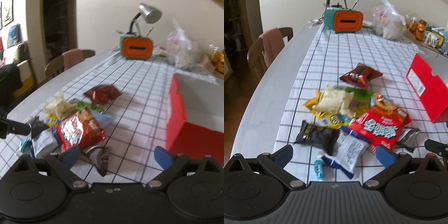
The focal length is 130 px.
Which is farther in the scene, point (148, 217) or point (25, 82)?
point (25, 82)

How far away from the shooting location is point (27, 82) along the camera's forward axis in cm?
161.8

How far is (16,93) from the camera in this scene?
1.450 metres

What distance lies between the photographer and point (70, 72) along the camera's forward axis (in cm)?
58.1

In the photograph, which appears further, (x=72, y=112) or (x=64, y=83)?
(x=64, y=83)

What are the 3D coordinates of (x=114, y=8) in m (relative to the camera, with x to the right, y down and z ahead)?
(0.006, -0.947, 0.887)

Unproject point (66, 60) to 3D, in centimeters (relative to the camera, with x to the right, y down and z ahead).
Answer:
(-30.9, -34.6, 78.3)

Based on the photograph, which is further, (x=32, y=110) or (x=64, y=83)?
(x=64, y=83)

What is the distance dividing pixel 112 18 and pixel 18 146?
120.7 centimetres

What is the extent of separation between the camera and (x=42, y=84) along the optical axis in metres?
2.050

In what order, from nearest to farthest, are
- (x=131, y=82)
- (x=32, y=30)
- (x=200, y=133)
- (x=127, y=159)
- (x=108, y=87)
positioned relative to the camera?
(x=200, y=133)
(x=127, y=159)
(x=108, y=87)
(x=131, y=82)
(x=32, y=30)

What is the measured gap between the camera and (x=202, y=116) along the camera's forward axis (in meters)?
0.335

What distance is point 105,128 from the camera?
29.2 cm

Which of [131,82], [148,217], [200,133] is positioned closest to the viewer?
[148,217]

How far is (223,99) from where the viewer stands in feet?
0.970

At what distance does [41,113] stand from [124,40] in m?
0.570

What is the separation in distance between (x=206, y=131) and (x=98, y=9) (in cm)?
131.2

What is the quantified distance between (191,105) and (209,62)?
0.650 meters

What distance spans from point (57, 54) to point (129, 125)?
354.6 cm

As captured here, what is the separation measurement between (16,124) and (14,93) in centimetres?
178.5

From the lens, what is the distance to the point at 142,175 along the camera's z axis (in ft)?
0.702

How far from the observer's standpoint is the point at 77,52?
81.9 cm

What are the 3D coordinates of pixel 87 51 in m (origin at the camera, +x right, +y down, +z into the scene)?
(-0.186, -0.452, 0.881)
